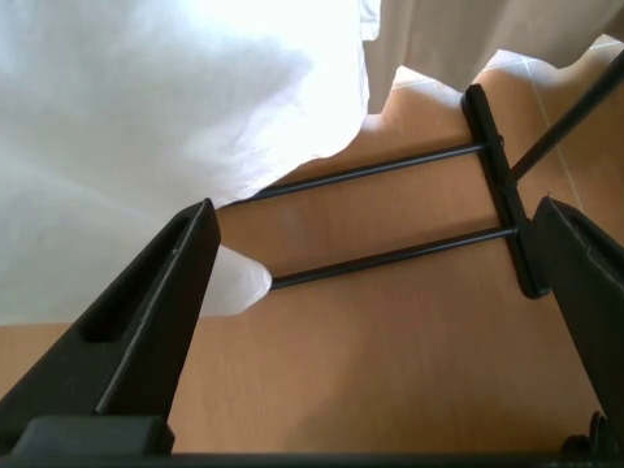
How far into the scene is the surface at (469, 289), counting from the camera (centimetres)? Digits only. 70.9
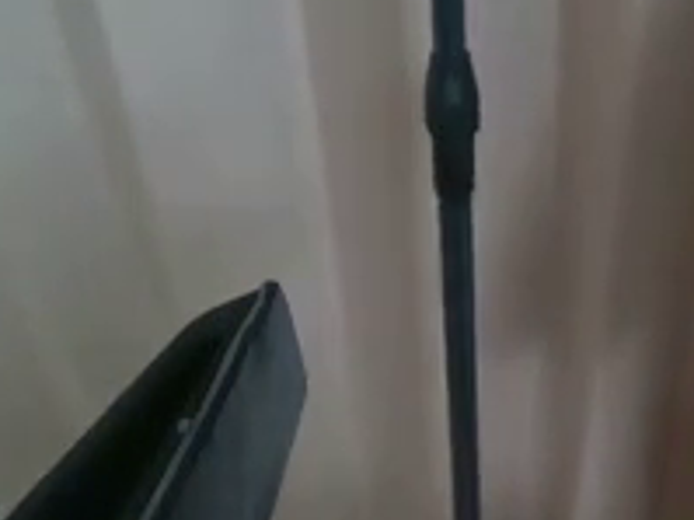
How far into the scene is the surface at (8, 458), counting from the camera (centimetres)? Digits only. 138.9
